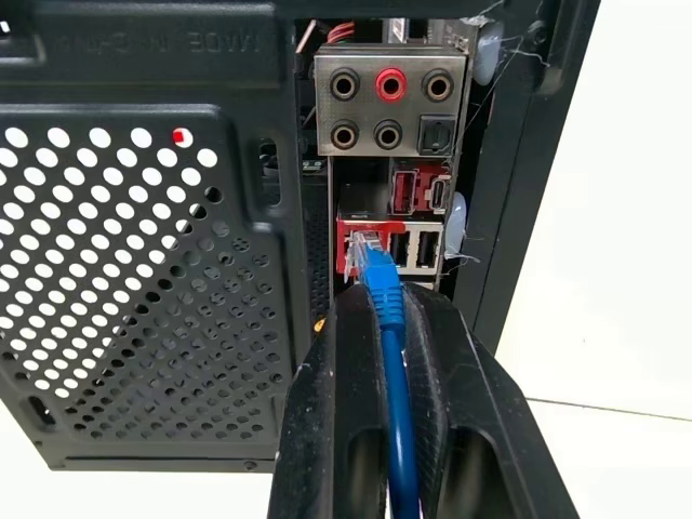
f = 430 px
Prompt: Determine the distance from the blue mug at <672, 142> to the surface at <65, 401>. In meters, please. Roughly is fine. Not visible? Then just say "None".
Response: None

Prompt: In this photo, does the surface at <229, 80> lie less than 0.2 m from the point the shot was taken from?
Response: Yes.

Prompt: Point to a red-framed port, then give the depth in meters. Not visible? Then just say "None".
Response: <359, 233>, 0.14 m

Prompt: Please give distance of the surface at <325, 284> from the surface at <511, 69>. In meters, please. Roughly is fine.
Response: 0.09 m.

